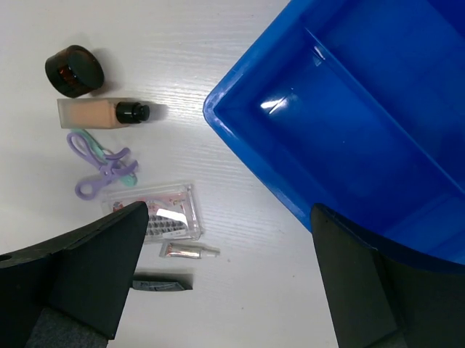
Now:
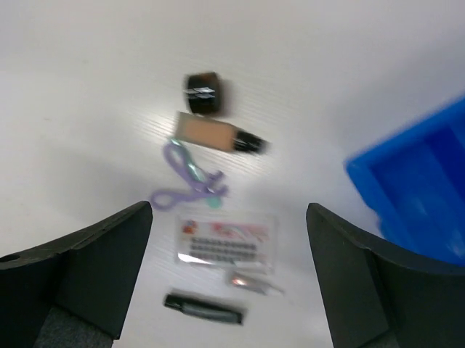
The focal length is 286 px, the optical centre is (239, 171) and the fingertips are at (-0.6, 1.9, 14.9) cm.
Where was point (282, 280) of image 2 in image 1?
[213, 241]
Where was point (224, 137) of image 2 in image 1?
[105, 113]
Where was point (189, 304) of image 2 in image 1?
[138, 281]
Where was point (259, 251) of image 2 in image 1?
[184, 218]
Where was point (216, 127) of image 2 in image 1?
[95, 106]
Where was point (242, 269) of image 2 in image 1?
[174, 238]
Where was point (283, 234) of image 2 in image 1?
[200, 196]
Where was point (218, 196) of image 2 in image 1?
[130, 173]
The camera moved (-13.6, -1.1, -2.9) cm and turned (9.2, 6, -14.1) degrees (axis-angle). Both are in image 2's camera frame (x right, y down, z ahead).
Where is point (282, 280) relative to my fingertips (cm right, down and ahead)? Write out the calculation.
Match in image 1: (213, 241)
Lens distortion: small
With the camera's turn undone = (213, 241) rotated by (-9.2, -6, 14.1) degrees = (157, 280)
Parallax in x = 157 − 282 = -125 px
Pixels from centre = 157 − 239 = -82 px
Depth = (focal length × move right − pixels from centre × move ahead) ÷ parallax = (286 × (-13.6) − (-82) × (-2.9)) ÷ (-125) = (-3889.6 − 237.8) ÷ (-125) = -4127.4 ÷ (-125) = 33.0 cm
Right of the camera = (x − centre x) × depth ÷ focal length = (282 − 239) × 33.0 ÷ 286 = 5.0 cm
Down from the camera = (y − centre y) × depth ÷ focal length = (280 − 171) × 33.0 ÷ 286 = 12.6 cm
From the fingertips = (right, down, depth) − fingertips = (5.0, 12.6, 33.0) − (-0.6, 1.9, 14.9) = (5.6, 10.7, 18.1) cm
Would closing now pinch that exact spot? no
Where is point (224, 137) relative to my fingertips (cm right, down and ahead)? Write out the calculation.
Match in image 1: (105, 113)
Lens distortion: small
With the camera's turn undone = (105, 113) rotated by (-9.2, -6, 14.1) degrees = (85, 122)
Parallax in x = 85 − 224 = -139 px
Pixels from centre = 85 − 239 = -154 px
Depth = (focal length × move right − pixels from centre × move ahead) ÷ parallax = (286 × (-13.6) − (-154) × (-2.9)) ÷ (-139) = (-3889.6 − 446.6) ÷ (-139) = -4336.2 ÷ (-139) = 31.2 cm
Right of the camera ≈ -1.5 cm
Down from the camera ≈ -3.8 cm
From the fingertips = (right, down, depth) − fingertips = (-1.5, -3.8, 31.2) − (-0.6, 1.9, 14.9) = (-0.9, -5.7, 16.3) cm
Would closing now pinch that exact spot? no
